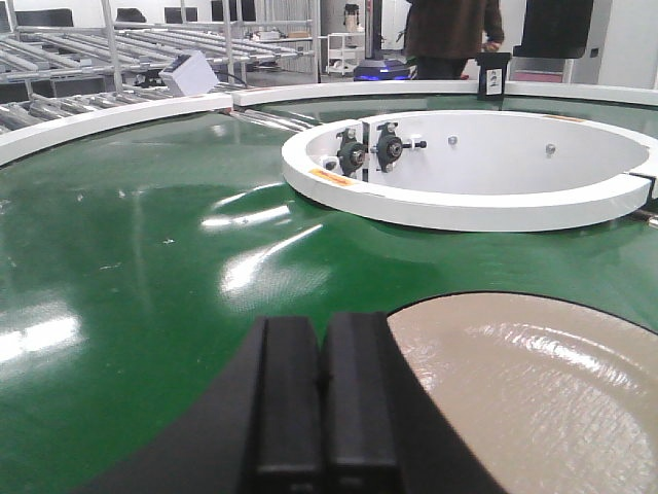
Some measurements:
sensor-to-point at (x=138, y=305) distance:
17.5 in.
the point at (x=371, y=382) depth:
3.5 in.
camera-to-green belt at pixel (x=123, y=257) distance:
21.1 in.
measured depth of the point at (x=572, y=339):
13.4 in.
